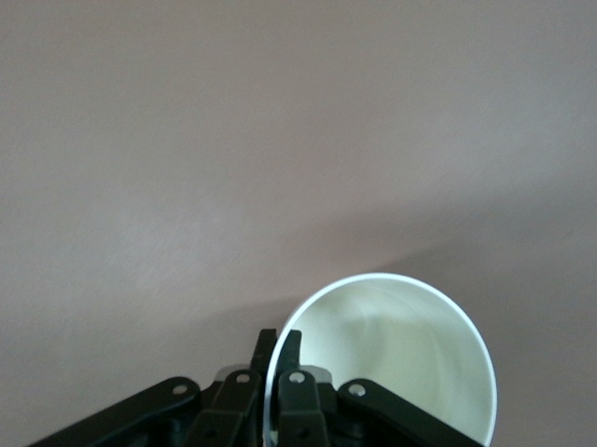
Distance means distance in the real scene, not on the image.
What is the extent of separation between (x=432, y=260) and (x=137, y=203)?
0.641 ft

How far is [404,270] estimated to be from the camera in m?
0.234

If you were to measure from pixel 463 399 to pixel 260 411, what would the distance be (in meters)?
0.092

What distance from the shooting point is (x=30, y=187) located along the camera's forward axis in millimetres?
234

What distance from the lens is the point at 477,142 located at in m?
0.237

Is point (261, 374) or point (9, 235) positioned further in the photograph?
point (9, 235)

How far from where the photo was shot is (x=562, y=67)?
23.9cm

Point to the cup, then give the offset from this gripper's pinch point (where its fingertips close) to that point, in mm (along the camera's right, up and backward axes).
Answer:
[401, 363], offset (65, -12, -31)

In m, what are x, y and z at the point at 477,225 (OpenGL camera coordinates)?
(0.115, 0.001, -0.236)

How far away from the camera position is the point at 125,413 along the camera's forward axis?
0.102 meters

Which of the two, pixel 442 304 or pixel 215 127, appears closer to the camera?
pixel 442 304

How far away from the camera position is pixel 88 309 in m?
0.232

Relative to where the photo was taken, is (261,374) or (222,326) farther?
(222,326)

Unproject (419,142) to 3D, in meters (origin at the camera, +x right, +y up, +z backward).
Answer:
(0.077, 0.056, -0.237)

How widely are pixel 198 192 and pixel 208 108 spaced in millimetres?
56

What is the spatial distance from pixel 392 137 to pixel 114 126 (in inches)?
7.20

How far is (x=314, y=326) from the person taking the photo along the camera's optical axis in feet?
0.705

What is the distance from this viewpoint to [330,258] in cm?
23.4
